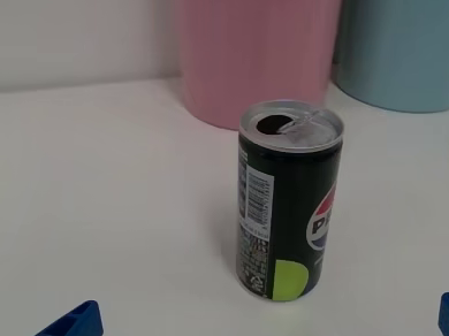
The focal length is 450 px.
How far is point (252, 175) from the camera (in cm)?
21.9
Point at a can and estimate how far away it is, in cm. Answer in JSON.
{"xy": [289, 200], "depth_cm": 21.9}
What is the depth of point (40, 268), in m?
0.27
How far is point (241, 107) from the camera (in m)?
0.41
